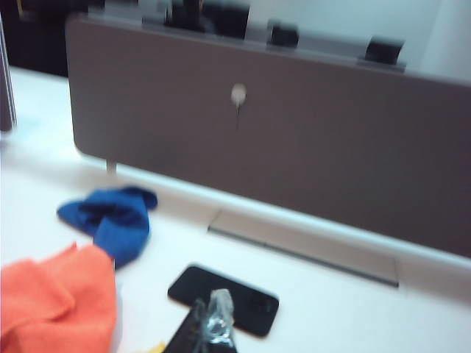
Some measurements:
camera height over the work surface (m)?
0.394 m
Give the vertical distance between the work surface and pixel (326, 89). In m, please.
0.300 m
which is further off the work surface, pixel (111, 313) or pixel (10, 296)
Pixel (10, 296)
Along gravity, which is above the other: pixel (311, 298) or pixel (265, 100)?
Pixel (265, 100)
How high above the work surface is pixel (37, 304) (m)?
0.055 m
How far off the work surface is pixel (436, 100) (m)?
0.316 m
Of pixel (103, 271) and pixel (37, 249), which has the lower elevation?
Pixel (37, 249)
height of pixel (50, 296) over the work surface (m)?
0.056 m
